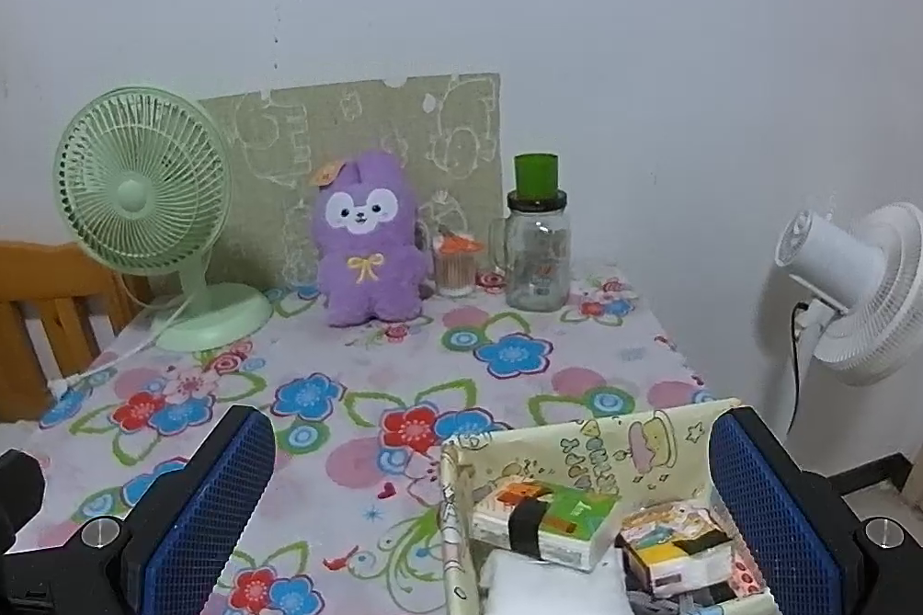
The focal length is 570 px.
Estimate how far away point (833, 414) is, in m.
1.040
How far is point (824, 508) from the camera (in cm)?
7.3
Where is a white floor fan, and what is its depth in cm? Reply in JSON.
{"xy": [880, 279], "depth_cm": 67.3}
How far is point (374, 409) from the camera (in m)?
0.515
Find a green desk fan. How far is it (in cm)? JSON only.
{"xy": [139, 159], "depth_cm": 50.5}
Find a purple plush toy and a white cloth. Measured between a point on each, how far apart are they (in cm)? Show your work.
Purple plush toy: pixel (369, 270), depth ≈ 66.6 cm
White cloth: pixel (532, 603), depth ≈ 23.7 cm
Offset across the image ≈ 22.3 cm
Depth offset = 66.6 - 23.7 = 42.9 cm
Distance = √(offset across the image² + depth offset²) = √(22.3² + 42.9²) = 48.3 cm
